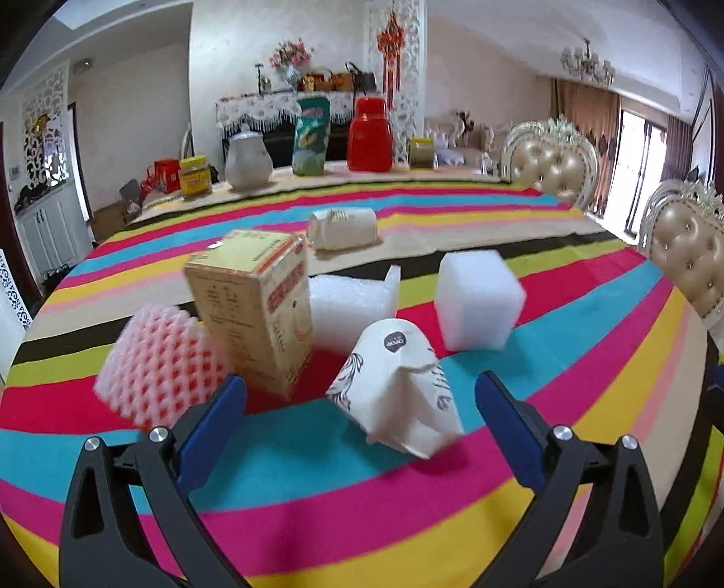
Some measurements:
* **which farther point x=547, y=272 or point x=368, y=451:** point x=547, y=272
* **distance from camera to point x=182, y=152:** 1.936 meters
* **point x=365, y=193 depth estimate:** 0.574 meters
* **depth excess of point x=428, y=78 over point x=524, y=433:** 2.547 meters
